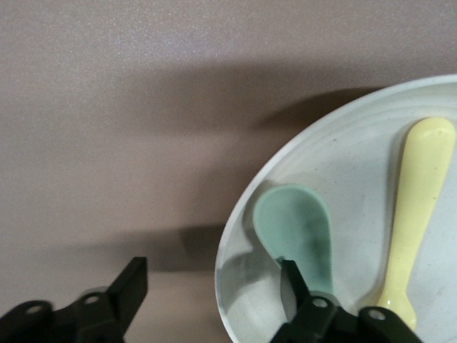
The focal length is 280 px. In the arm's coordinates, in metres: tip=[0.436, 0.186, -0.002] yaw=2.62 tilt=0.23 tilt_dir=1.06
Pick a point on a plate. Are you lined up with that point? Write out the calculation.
Plate: pixel (350, 164)
Going straight down, the gripper lands at: (213, 274)
Error right in the image ≈ 0.072 m
Error up in the image ≈ 0.070 m
Image right, in the arm's axes = (cos(yaw), sin(yaw)) = (cos(2.62), sin(2.62)) = (-0.867, 0.498)
Image up, in the arm's axes = (-sin(yaw), cos(yaw)) = (-0.498, -0.867)
Move = error right · image right + error up · image up = 0.072 · (-0.867, 0.498) + 0.070 · (-0.498, -0.867) = (-0.097, -0.025) m
Target = tip + move = (0.436, 0.186) + (-0.097, -0.025) = (0.339, 0.161) m
Length of the move = √((-0.097)² + (-0.025)²) = 0.100 m
Lined up (within 0.02 m)? 0.100 ≥ 0.02, so no
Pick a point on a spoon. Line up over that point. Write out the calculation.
Spoon: pixel (296, 229)
Going straight down, the gripper lands at: (213, 274)
Error right in the image ≈ 0.046 m
Error up in the image ≈ 0.036 m
Image right, in the arm's axes = (cos(yaw), sin(yaw)) = (cos(2.62), sin(2.62)) = (-0.867, 0.498)
Image up, in the arm's axes = (-sin(yaw), cos(yaw)) = (-0.498, -0.867)
Move = error right · image right + error up · image up = 0.046 · (-0.867, 0.498) + 0.036 · (-0.498, -0.867) = (-0.058, -0.008) m
Target = tip + move = (0.436, 0.186) + (-0.058, -0.008) = (0.378, 0.178) m
Length of the move = √((-0.058)² + (-0.008)²) = 0.059 m
Lined up before the move (within 0.02 m)? 0.059 ≥ 0.02, so no
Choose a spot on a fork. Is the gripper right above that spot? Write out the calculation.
Fork: pixel (418, 215)
Going straight down, the gripper lands at: (213, 274)
Error right in the image ≈ 0.110 m
Error up in the image ≈ 0.042 m
Image right, in the arm's axes = (cos(yaw), sin(yaw)) = (cos(2.62), sin(2.62)) = (-0.867, 0.498)
Image up, in the arm's axes = (-sin(yaw), cos(yaw)) = (-0.498, -0.867)
Move = error right · image right + error up · image up = 0.110 · (-0.867, 0.498) + 0.042 · (-0.498, -0.867) = (-0.116, 0.018) m
Target = tip + move = (0.436, 0.186) + (-0.116, 0.018) = (0.320, 0.204) m
Length of the move = √((-0.116)² + 0.018²) = 0.117 m
Lined up (within 0.02 m)? 0.117 ≥ 0.02, so no
